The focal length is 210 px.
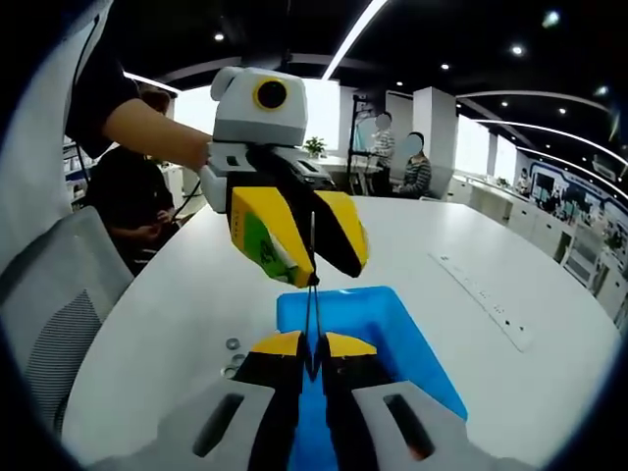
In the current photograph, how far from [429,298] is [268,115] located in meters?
0.305

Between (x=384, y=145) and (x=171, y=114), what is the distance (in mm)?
4727

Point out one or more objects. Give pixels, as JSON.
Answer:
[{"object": "tweezers", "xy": [311, 314]}]

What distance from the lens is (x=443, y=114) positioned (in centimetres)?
301.2

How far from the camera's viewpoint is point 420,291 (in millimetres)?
282

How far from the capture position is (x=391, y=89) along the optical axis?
3556mm

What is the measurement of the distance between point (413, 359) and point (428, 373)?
2.4 cm

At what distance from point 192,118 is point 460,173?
251.00 inches

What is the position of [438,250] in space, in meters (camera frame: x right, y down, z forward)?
(0.274, 0.024, 0.403)

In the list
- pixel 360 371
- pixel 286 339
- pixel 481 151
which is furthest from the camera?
pixel 481 151

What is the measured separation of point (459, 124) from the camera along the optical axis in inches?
137.56

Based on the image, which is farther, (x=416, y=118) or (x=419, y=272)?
(x=416, y=118)

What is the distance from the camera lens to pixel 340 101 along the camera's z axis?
3.738 meters

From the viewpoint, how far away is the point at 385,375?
6.6cm

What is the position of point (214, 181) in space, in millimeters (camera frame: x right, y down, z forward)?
(-53, -31, 97)

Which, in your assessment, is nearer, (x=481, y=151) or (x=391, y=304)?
(x=391, y=304)

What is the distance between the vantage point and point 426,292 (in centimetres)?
27.9

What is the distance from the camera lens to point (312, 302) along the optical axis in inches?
7.92
